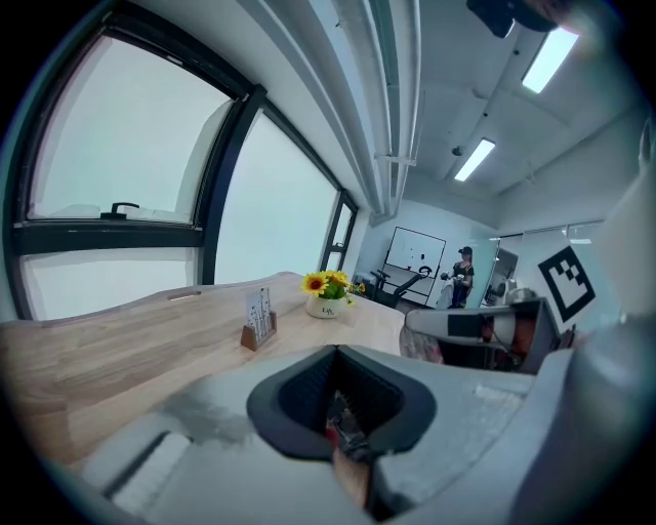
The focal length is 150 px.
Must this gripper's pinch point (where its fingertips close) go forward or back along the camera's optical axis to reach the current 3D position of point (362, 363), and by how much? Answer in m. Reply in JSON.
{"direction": "back", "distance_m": 0.033}

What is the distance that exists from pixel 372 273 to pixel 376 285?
6.82 inches

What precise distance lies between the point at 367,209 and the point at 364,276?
1.393m

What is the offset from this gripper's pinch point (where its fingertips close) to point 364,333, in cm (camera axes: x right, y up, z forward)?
(11.0, -19.0, 40.2)

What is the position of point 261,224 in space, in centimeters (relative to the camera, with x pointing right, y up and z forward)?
(-52.5, 31.3, 109.8)

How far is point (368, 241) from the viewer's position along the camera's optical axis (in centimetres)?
353.3

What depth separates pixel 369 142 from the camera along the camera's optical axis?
1204 mm

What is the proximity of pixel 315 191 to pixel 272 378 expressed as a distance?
1.766m

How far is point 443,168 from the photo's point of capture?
2.596 m

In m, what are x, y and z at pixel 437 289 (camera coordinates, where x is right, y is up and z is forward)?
(2.340, -0.544, 2.995)

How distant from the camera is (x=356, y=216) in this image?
2.928m

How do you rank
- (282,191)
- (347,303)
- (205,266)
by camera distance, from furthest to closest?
1. (282,191)
2. (205,266)
3. (347,303)

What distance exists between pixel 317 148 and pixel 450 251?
3408mm

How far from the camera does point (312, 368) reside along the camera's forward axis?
0.075 metres

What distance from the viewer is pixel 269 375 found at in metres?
0.063

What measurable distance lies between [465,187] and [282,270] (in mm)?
4331

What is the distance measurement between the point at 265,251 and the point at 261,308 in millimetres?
977

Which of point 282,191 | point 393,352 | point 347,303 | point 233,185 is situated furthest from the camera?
point 282,191

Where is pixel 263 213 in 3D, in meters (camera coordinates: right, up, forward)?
(-0.507, 0.389, 1.084)

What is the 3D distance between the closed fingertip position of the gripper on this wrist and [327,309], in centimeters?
44.1

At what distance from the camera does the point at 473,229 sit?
277.2 cm

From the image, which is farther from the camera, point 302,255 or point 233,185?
point 302,255

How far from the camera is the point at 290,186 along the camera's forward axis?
123.6cm

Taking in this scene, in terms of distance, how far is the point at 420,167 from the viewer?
9.566ft

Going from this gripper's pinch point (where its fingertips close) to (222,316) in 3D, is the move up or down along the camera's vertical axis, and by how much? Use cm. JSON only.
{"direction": "down", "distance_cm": 9.6}

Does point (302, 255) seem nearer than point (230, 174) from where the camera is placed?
No

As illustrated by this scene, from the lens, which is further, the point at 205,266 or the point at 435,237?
the point at 435,237
